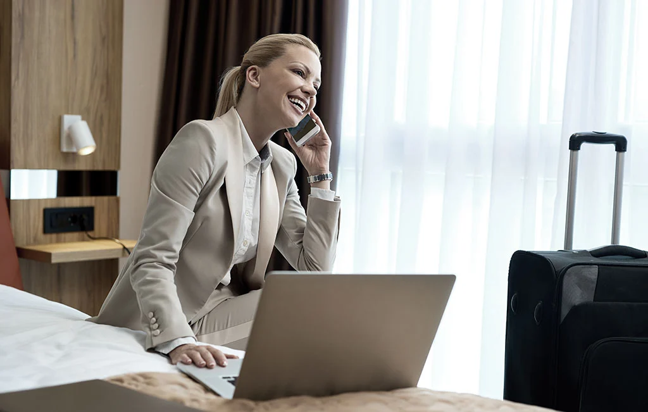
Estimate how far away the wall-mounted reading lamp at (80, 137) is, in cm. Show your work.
Endpoints: (79, 114), (79, 155)
Real size ≈ 12.2 cm
Apparent size = 155 - 114 = 41 px
Focal length ≈ 1450 px
Distance from the camera = focal length · real size / apparent size = 1450 · 12.2 / 41 = 431.5 cm
